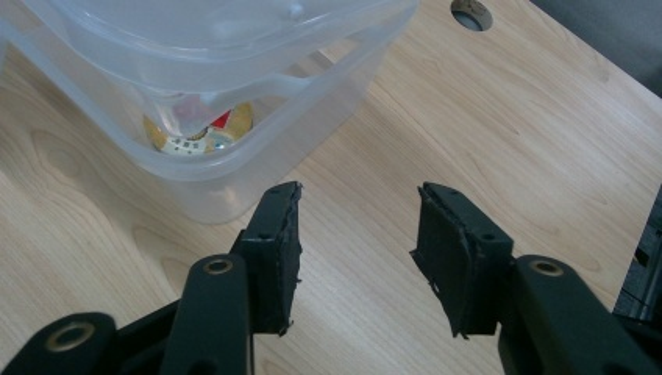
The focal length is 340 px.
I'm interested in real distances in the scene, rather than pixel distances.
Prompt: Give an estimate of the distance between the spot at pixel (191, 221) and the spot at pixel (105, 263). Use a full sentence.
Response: In the real scene, the spot at pixel (191, 221) and the spot at pixel (105, 263) are separated by 2.1in, point to point.

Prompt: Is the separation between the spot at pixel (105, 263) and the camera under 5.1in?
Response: No.

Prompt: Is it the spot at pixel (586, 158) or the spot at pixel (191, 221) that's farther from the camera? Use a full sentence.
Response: Of the spot at pixel (586, 158) and the spot at pixel (191, 221), the one farther from the camera is the spot at pixel (586, 158).

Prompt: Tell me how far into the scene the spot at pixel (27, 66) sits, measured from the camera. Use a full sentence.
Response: From the viewpoint of this photo, the spot at pixel (27, 66) is 9.5in away.

